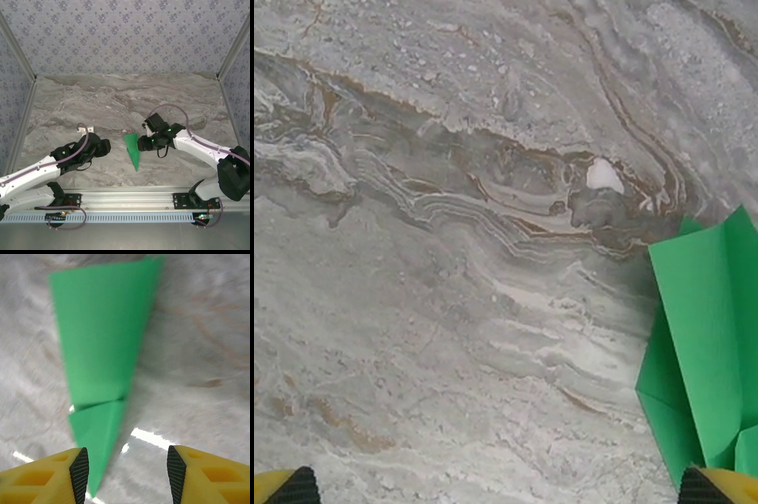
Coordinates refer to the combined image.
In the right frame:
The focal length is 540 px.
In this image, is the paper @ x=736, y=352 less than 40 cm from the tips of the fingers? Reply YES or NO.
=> YES.
